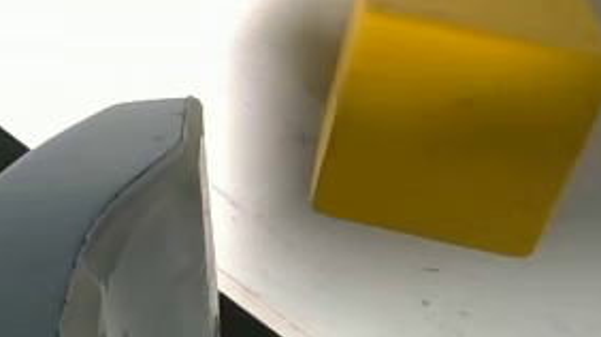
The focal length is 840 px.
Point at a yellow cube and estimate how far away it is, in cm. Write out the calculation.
Location: (478, 65)
Edges: (337, 70), (591, 126)
Span in pixels = sqrt((591 - 337)^2 + (126 - 70)^2) = 260 px
True span: about 4.1 cm
Depth = focal length * true span / span in pixels = 840 * 4.1 / 260 = 13.2 cm
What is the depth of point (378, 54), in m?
0.13
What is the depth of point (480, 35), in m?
0.13
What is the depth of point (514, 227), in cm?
14.3
